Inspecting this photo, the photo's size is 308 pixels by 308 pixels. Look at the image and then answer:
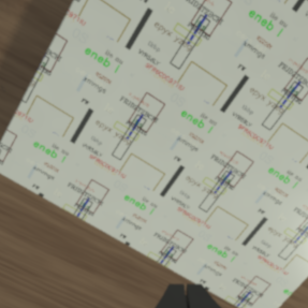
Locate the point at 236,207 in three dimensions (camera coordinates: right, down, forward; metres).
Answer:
(0.051, 0.033, 0.211)

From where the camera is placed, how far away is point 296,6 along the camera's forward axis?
175mm

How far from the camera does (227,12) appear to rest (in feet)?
0.581

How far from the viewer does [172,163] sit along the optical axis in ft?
0.668

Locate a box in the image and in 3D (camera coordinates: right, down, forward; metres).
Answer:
(216,124), at (0.035, -0.016, 0.195)

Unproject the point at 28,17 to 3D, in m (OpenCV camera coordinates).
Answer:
(-0.074, -0.081, 0.206)

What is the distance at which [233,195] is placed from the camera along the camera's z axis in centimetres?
20.9

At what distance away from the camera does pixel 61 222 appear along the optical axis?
24.8 centimetres

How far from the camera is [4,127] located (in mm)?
227

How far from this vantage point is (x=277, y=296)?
0.230 meters

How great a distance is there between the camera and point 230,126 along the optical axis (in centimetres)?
19.5
